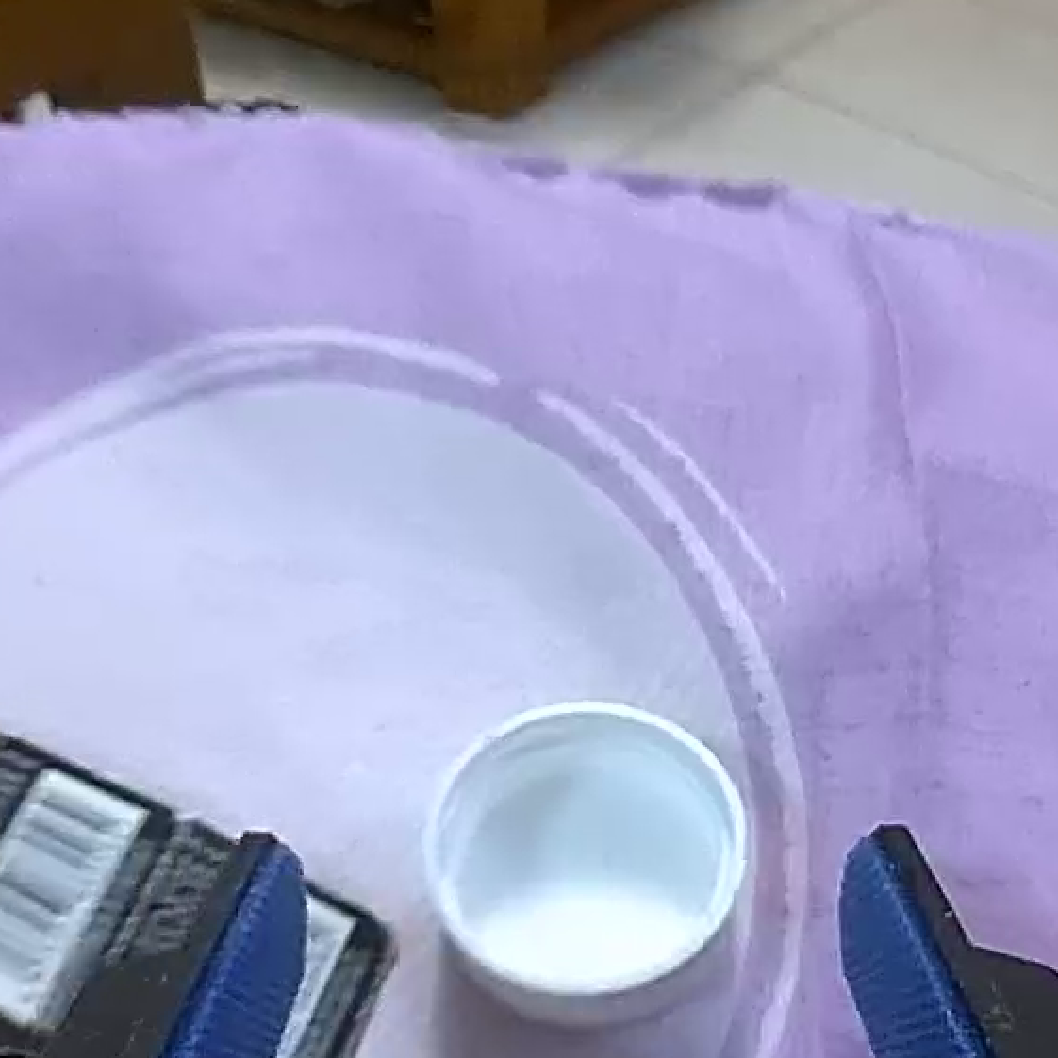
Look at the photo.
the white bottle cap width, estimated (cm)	3.6
